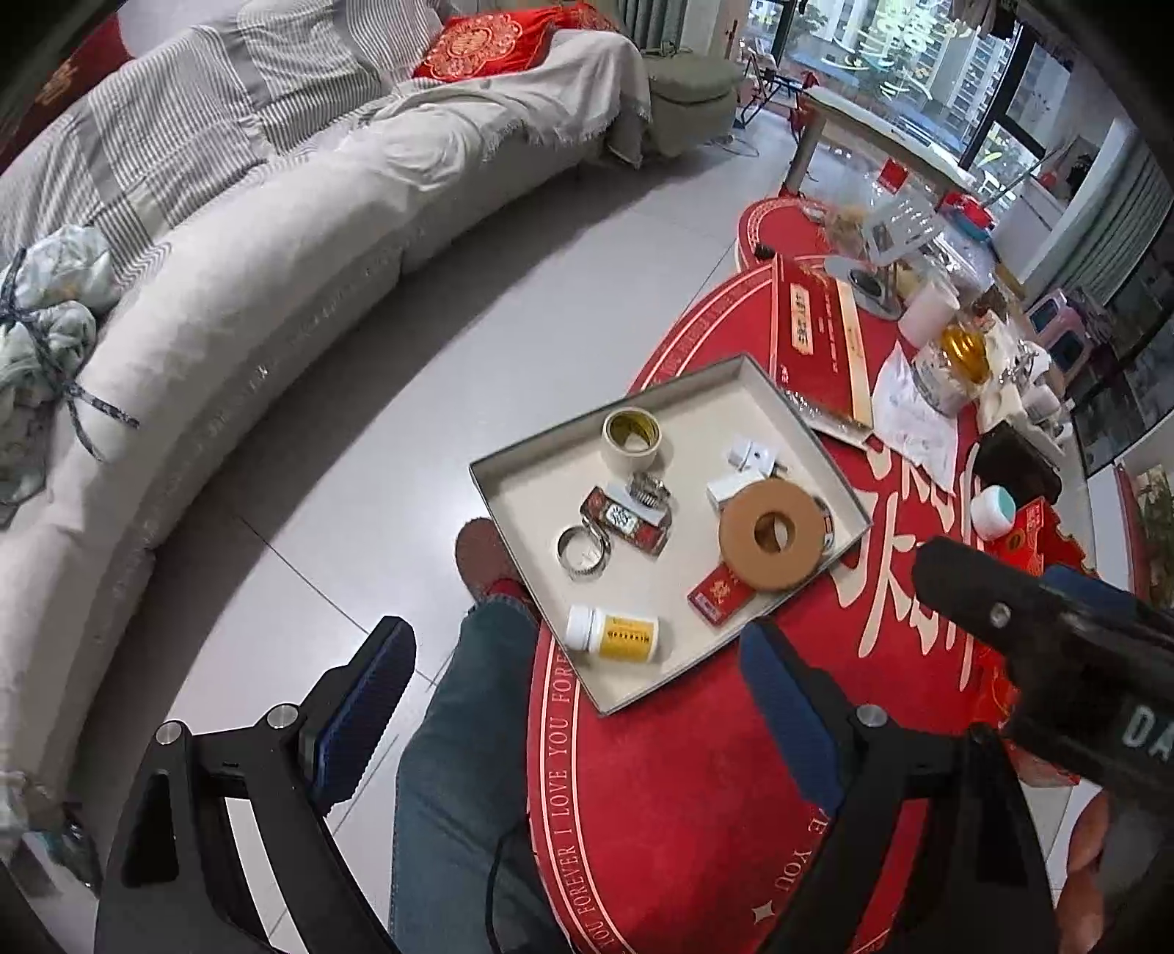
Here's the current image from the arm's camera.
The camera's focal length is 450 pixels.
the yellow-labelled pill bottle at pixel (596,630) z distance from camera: 28.9 cm
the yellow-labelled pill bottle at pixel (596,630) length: 6.1 cm
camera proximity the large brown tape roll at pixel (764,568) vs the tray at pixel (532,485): the large brown tape roll
